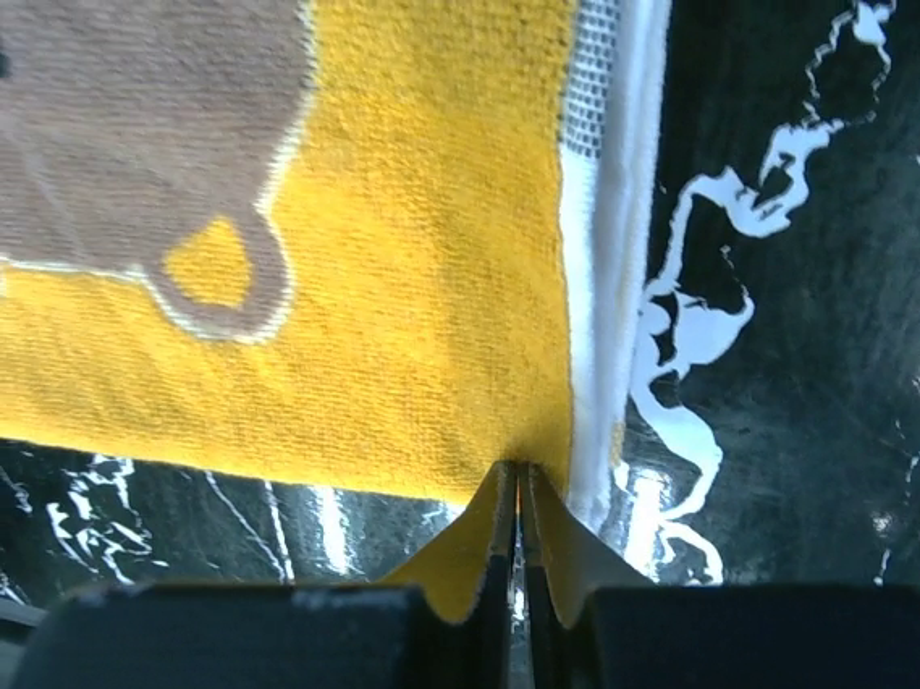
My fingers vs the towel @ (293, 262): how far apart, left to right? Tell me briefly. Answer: About 1.8 inches left, I think.
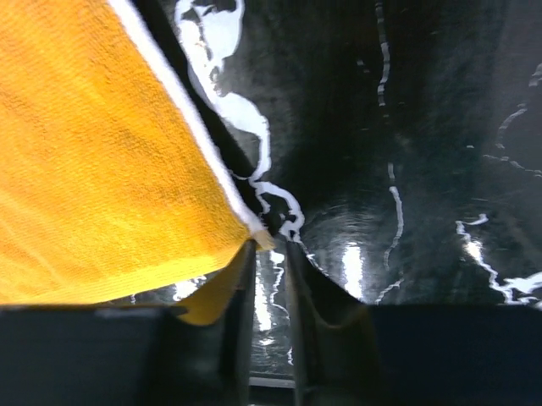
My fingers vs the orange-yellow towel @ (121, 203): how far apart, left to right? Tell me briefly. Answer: About 2.8 inches left, I think.
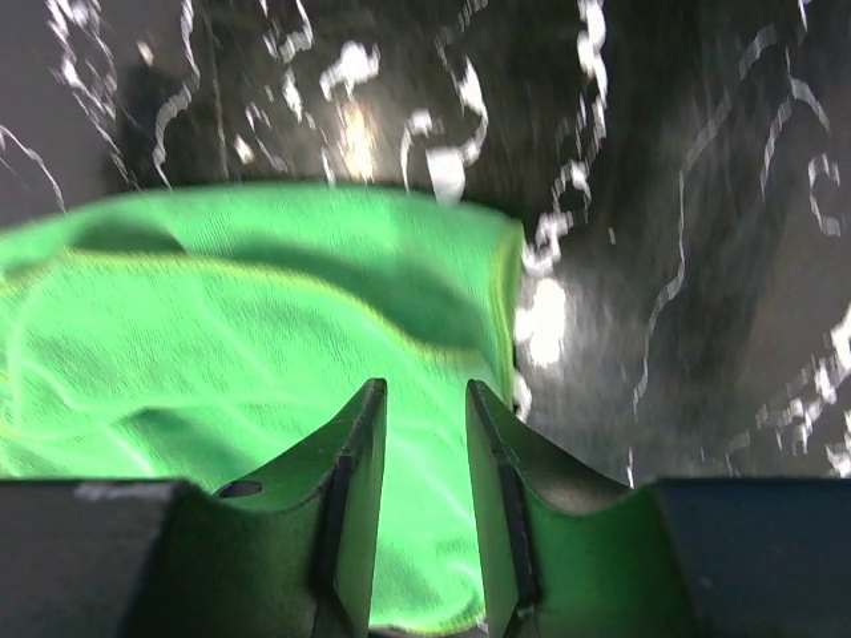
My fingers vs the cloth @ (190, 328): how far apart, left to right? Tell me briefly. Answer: About 3.8 inches left, I think.
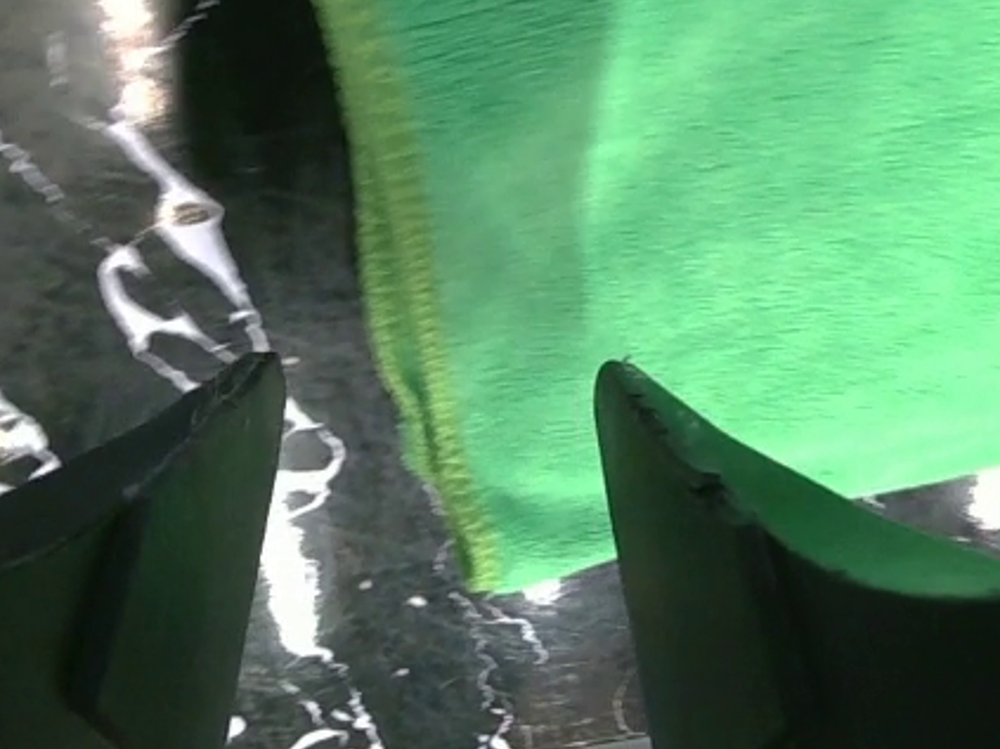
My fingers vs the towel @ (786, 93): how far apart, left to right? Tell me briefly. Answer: About 2.2 inches right, I think.
